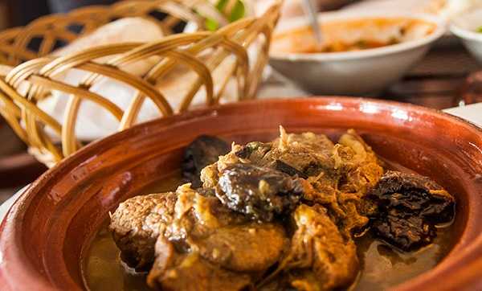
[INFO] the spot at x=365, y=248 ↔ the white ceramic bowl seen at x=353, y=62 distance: 27.7 cm.
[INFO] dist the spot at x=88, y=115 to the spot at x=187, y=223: 33.8 cm.
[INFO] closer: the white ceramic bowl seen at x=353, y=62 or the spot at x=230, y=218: The spot at x=230, y=218.
